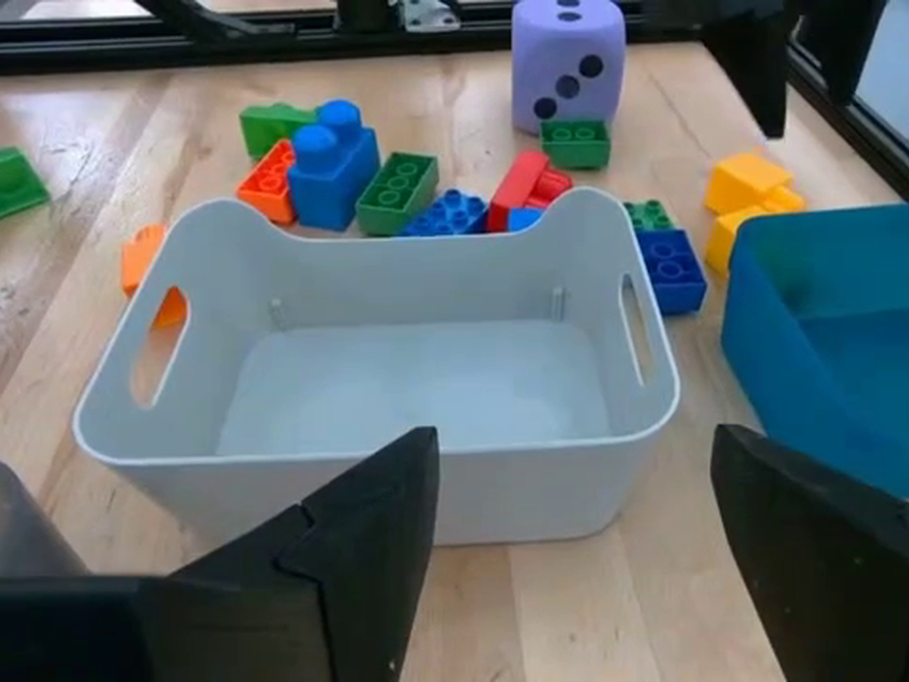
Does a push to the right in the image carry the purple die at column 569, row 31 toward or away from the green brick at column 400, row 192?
away from
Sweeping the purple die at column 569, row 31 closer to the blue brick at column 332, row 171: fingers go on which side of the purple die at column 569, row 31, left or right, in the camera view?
right
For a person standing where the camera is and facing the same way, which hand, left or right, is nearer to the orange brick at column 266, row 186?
left
